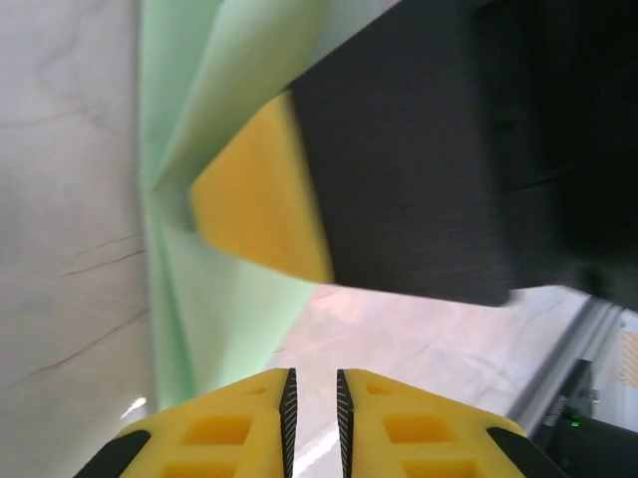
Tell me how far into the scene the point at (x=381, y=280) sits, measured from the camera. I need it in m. 0.069 meters
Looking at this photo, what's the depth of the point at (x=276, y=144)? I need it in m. 0.069 meters
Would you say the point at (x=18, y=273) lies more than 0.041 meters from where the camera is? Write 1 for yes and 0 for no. 1
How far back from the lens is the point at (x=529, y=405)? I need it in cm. 29.9 centimeters
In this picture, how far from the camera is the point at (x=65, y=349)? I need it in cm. 8.6 centimeters
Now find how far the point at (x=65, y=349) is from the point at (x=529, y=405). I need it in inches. 12.8 inches
